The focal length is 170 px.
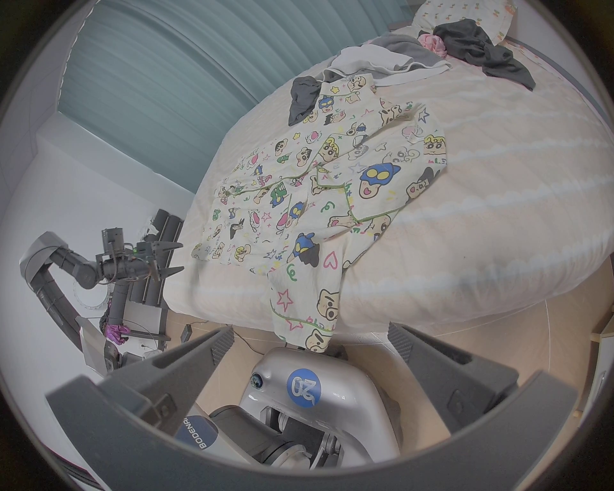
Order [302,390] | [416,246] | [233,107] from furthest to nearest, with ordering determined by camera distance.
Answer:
[233,107], [302,390], [416,246]

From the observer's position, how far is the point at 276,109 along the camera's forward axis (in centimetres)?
64.4

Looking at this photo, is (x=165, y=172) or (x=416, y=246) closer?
(x=416, y=246)

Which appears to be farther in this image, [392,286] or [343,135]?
[343,135]

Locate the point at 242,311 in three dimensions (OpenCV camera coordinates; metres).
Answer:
(-0.126, 0.130, 0.300)

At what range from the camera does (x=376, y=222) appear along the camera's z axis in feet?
0.601

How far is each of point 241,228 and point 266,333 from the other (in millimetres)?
670

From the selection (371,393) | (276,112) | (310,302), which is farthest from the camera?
(276,112)

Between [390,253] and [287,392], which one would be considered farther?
[287,392]

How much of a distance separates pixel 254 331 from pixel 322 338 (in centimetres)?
80.2

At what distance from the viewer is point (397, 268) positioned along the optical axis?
0.528ft

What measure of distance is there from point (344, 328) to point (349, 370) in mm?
206

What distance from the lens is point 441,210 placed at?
0.493 ft

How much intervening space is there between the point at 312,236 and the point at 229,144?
1068 millimetres

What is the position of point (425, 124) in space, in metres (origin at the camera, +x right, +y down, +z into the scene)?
(0.183, -0.187, 0.184)

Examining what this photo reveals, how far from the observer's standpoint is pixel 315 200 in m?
0.247

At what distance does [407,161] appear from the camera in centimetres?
18.5

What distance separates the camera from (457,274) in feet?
0.414

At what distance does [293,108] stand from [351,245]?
495 mm

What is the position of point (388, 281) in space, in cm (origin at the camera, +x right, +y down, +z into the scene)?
(8.7, 3.8, 16.2)

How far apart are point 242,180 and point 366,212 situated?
41.7 centimetres

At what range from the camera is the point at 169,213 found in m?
1.804

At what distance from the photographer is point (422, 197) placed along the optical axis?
16.7 centimetres
